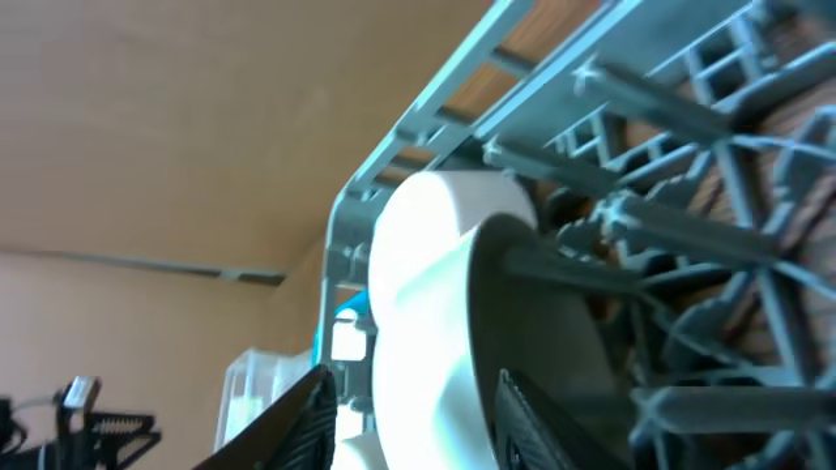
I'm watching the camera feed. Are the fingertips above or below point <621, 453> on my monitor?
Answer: Above
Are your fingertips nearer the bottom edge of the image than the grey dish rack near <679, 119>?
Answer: Yes
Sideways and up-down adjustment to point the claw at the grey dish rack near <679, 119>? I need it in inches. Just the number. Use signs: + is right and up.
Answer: [3.8, 1.8]
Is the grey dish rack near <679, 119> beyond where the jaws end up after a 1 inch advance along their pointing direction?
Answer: Yes
